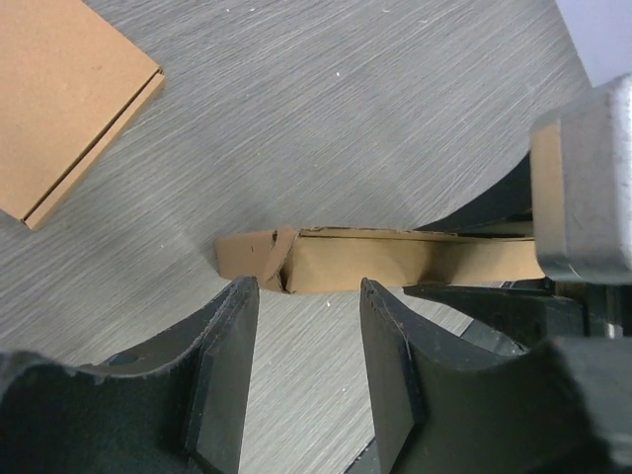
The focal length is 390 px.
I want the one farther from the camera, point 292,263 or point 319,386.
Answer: point 319,386
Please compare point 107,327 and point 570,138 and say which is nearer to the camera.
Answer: point 570,138
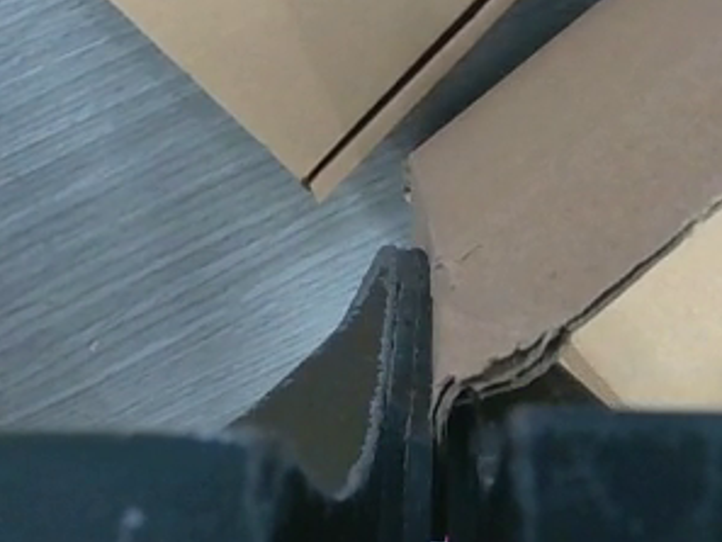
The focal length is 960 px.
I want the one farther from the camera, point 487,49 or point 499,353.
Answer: point 487,49
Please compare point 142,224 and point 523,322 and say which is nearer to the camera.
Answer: point 523,322
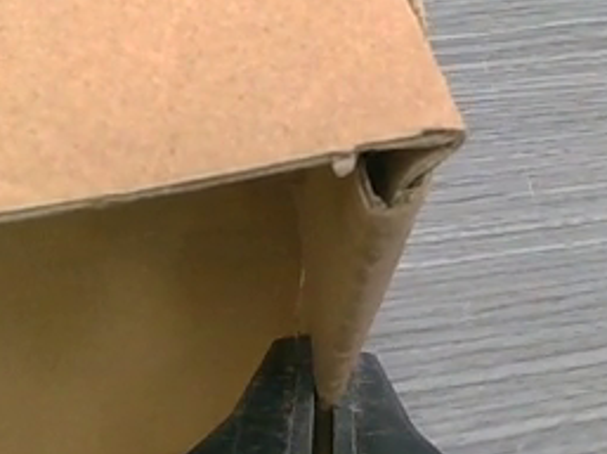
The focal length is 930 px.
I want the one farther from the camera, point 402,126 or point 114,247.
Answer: point 114,247
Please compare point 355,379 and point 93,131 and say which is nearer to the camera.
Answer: point 93,131
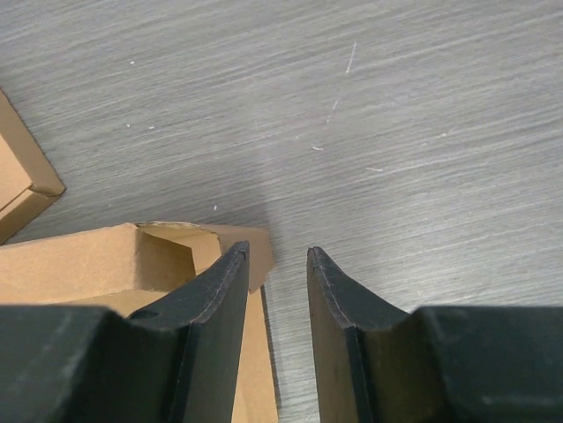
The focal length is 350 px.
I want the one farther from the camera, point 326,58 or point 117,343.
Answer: point 326,58
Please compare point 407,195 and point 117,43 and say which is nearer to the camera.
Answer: point 407,195
